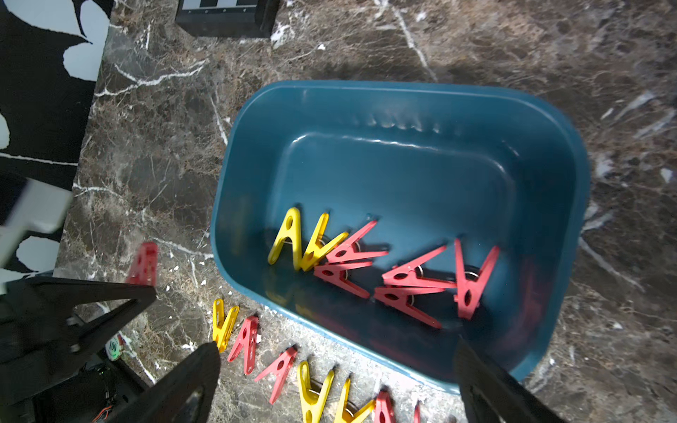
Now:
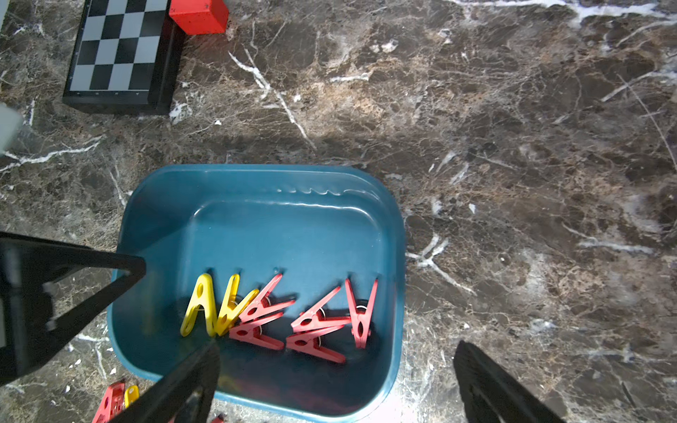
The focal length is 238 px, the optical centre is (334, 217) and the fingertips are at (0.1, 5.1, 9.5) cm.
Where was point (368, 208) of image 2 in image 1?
[503, 156]
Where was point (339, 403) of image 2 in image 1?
[433, 367]
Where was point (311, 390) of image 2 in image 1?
[399, 345]
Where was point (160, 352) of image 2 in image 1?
[248, 273]
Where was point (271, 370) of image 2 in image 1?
[354, 315]
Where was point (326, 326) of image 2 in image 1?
[423, 286]
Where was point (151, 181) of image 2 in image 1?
[256, 99]
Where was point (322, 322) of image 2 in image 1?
[420, 280]
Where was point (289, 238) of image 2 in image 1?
[389, 183]
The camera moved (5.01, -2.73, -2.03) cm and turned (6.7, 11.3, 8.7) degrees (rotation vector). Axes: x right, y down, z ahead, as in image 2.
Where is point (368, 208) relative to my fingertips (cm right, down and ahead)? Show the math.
Match in image 1: (503, 156)
Lens distortion: small
With the camera's turn undone = (503, 156) rotated by (-6.7, -11.3, -8.7) degrees = (430, 171)
Disparity in x = 430 - 368 = 62 px
Pixels from centre = 430 - 334 = 96 px
Depth = (focal length * move right - pixels from centre * move ahead) / disparity = (238 * 5.01 - 96 * (-2.03)) / 62 = (1192.38 - (-194.88)) / 62 = 1387.26 / 62 = 22.4 cm
Right of the camera = (x - centre x) * depth / focal length = (368 - 334) * 22.4 / 238 = 3.2 cm
Down from the camera = (y - centre y) * depth / focal length = (208 - 217) * 22.4 / 238 = -0.8 cm
Offset = (right, down, depth) - fingertips = (3.2, -0.8, 22.4) - (0.1, 5.1, 9.5) = (3.1, -5.9, 12.9) cm
Is that point where the fingertips would close? no
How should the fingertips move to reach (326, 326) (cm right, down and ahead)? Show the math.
Match in image 1: (423, 286)
Lens distortion: small
With the camera's turn undone = (423, 286) rotated by (-6.7, -11.3, -8.7) degrees = (386, 302)
Disparity in x = 386 - 326 = 60 px
Pixels from centre = 386 - 334 = 52 px
Depth = (focal length * move right - pixels from centre * move ahead) / disparity = (238 * 5.01 - 52 * (-2.03)) / 60 = (1192.38 - (-105.56)) / 60 = 1297.94 / 60 = 21.6 cm
Right of the camera ≈ -0.8 cm
Down from the camera ≈ 9.3 cm
Offset = (right, down, depth) - fingertips = (-0.8, 9.3, 21.6) - (0.1, 5.1, 9.5) = (-0.9, 4.2, 12.1) cm
Is that point where the fingertips would close? no
